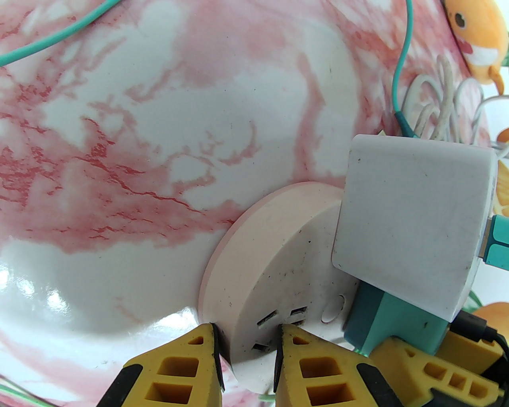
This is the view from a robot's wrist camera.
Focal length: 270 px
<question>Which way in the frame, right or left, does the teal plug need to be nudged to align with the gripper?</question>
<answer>Left.</answer>
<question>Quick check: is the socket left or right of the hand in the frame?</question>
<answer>Right.</answer>
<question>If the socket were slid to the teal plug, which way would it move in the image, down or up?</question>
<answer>Down.</answer>
